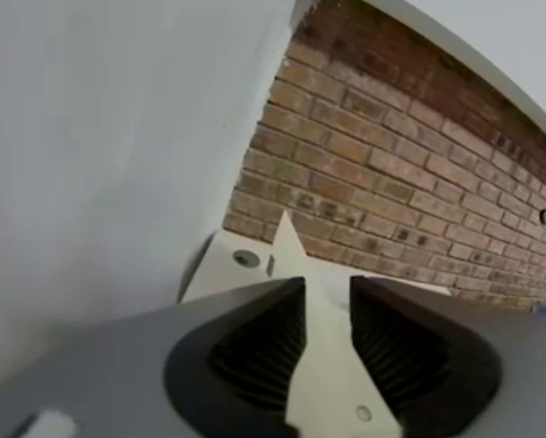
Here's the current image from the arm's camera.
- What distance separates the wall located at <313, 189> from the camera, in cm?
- 61.8 centimetres.
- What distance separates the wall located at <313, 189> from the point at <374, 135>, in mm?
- 216 millimetres.
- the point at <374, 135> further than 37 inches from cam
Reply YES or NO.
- NO.
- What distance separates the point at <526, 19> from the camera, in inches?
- 9.8 inches.
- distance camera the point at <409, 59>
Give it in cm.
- 46.1 centimetres.
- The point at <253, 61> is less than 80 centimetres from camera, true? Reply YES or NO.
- YES.
